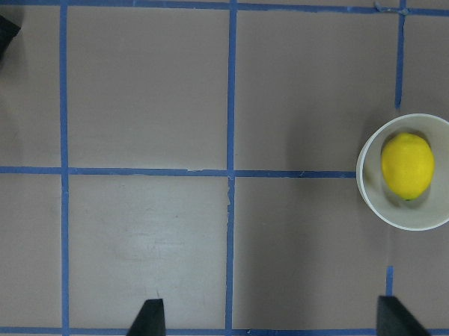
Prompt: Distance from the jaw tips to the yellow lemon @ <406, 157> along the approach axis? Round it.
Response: Approximately 30 centimetres.

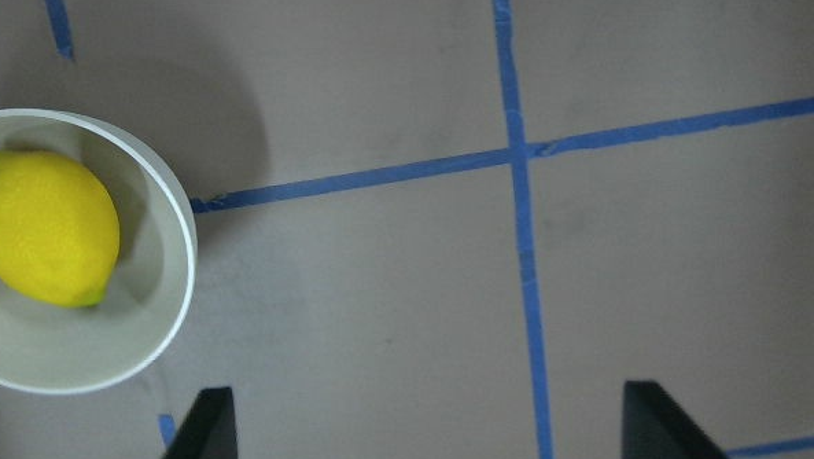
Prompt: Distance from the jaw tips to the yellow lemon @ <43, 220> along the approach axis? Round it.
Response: Approximately 17 centimetres.

